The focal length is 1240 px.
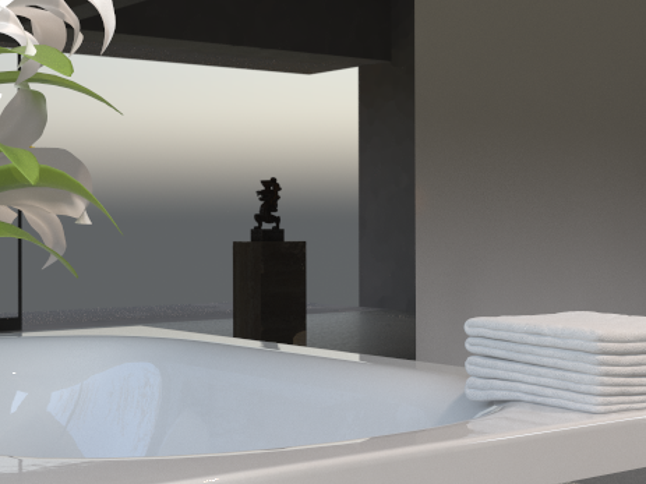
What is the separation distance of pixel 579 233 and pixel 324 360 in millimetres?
4054

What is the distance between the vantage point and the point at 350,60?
554 centimetres

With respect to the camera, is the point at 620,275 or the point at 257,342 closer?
the point at 257,342

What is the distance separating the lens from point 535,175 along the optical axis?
6.28m

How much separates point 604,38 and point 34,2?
5.88m

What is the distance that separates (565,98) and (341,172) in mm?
1546

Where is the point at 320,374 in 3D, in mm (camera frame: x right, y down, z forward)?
(-6, 280, 2620)

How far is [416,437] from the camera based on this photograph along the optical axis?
1.69m

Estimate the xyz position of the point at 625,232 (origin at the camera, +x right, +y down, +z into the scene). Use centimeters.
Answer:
(164, -5, 672)

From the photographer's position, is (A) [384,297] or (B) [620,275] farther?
(B) [620,275]

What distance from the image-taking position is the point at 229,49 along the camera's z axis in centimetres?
515

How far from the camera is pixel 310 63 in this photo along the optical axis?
5.40m

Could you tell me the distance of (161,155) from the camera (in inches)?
195

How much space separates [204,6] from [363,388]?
9.60 feet

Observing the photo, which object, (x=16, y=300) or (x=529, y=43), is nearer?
(x=16, y=300)

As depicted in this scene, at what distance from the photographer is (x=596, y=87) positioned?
21.5ft

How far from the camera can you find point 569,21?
6.43 m

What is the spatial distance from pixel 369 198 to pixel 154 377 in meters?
2.66

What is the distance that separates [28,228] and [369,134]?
170 cm

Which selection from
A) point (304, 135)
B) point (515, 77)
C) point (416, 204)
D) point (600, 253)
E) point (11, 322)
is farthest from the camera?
point (600, 253)

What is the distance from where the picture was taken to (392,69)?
569 centimetres

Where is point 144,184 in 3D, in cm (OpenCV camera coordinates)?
(-71, -23, 491)

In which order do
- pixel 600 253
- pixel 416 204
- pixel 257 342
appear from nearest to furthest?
pixel 257 342
pixel 416 204
pixel 600 253
